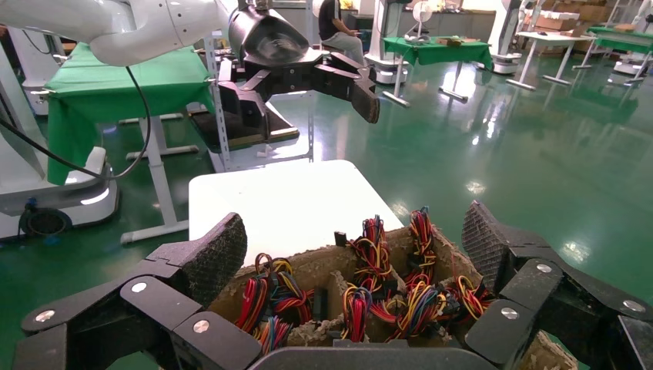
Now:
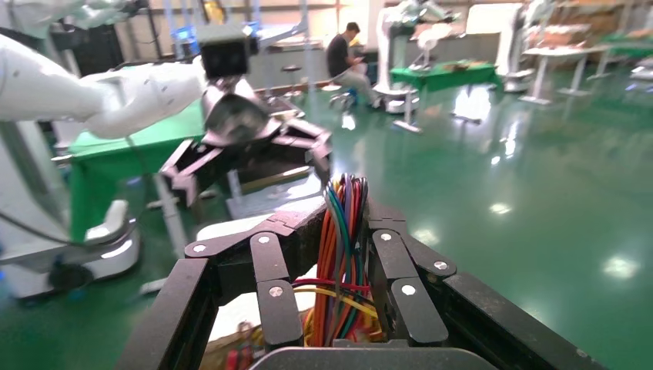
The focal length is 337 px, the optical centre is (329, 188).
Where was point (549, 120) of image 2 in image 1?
[530, 105]
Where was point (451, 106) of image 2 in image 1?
[439, 82]
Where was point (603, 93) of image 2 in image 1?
[584, 83]
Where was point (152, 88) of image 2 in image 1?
[167, 12]
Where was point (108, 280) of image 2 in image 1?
[85, 227]
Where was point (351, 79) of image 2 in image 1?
[344, 42]
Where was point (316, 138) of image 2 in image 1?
[356, 71]
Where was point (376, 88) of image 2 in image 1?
[367, 56]
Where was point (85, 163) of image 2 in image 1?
[66, 101]
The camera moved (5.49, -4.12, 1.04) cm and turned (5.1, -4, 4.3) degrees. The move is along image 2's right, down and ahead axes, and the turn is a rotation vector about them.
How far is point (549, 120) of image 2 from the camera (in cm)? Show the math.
Same point in image 1: (530, 105)
Lens distortion: small
Without the rotation = (530, 105) rotated by (-5.1, 4, -4.3) degrees = (553, 117)
Parallax in x = 553 - 549 = 4 px, too small to triangulate
Depth ~ 344.6 cm
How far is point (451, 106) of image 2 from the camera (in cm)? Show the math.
Same point in image 1: (439, 82)
Lens distortion: small
Without the rotation = (439, 82) rotated by (-5.1, 4, -4.3) degrees = (455, 103)
Parallax in x = 455 - 451 = 4 px, too small to triangulate
Depth ~ 420.1 cm
